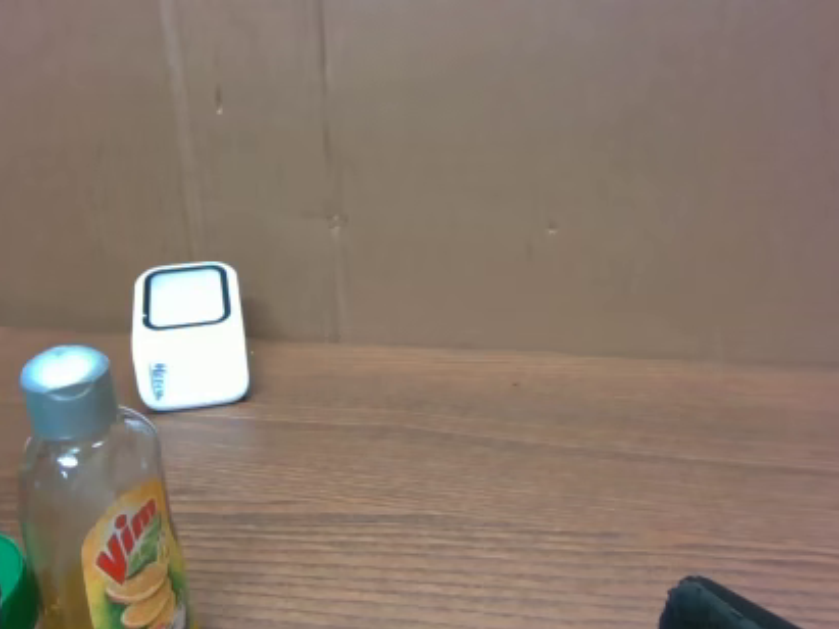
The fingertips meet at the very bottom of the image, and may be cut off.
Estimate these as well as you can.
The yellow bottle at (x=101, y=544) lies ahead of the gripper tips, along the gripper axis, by 125 millimeters.
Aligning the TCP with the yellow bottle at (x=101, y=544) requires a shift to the left.
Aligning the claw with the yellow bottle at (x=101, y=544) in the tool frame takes 93 millimeters to the left and 93 millimeters down.
